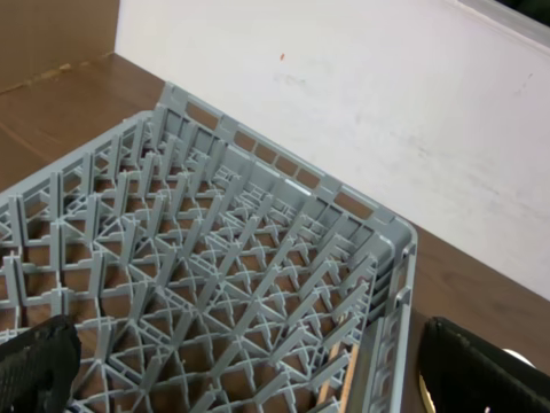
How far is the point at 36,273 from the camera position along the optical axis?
1.310ft

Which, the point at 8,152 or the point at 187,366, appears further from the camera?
the point at 8,152

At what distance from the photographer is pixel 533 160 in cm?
64.7

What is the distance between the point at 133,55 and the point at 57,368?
0.829 meters

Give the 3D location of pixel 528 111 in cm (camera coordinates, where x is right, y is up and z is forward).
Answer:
(39.6, 14.8, 61.1)

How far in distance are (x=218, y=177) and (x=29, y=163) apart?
0.920 ft

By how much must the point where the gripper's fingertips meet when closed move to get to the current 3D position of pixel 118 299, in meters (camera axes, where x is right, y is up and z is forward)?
(-0.172, -0.074, 0.320)

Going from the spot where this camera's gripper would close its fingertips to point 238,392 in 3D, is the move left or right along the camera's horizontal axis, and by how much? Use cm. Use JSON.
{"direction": "left", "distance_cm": 3.1}

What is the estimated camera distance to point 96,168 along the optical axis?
52.3 cm

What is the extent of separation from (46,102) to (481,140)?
74.4 cm

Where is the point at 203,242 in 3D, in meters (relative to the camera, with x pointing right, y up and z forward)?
(-0.102, -0.051, 0.517)

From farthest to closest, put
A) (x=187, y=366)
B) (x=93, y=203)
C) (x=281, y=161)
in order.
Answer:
(x=281, y=161)
(x=93, y=203)
(x=187, y=366)

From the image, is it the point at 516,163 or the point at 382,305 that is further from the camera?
the point at 516,163

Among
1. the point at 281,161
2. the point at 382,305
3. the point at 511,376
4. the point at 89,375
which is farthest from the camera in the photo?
the point at 281,161

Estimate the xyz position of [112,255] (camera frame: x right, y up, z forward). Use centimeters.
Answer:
(-19.6, -5.9, 43.5)

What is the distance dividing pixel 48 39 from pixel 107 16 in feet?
0.476

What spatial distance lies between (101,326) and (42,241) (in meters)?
0.138

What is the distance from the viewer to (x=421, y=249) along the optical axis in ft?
2.390

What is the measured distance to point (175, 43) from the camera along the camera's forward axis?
0.734 meters

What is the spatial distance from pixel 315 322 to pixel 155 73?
24.24 inches

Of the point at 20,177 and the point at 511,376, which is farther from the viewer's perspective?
the point at 20,177

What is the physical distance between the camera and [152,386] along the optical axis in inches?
14.29

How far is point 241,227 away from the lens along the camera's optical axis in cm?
55.4

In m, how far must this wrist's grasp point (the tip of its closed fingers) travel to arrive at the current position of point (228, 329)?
0.366

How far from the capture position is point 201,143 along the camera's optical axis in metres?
0.629

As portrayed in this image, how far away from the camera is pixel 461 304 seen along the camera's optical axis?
66.1 cm

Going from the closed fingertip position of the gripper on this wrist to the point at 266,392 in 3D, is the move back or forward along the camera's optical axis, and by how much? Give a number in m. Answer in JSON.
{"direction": "forward", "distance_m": 0.309}
